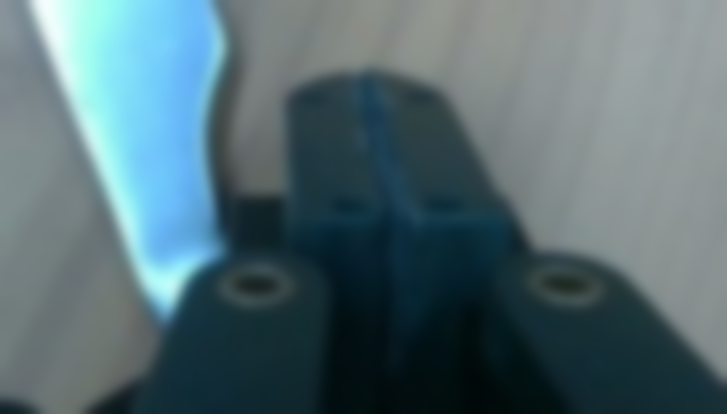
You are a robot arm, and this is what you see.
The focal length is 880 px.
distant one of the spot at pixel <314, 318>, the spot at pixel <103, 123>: The spot at pixel <103, 123>.
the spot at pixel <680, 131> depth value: 115 mm.
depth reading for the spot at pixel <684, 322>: 114 mm.
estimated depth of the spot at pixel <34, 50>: 113 mm.
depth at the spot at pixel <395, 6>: 115 mm.
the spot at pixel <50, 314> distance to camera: 112 mm.
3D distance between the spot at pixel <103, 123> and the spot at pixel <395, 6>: 41 mm.
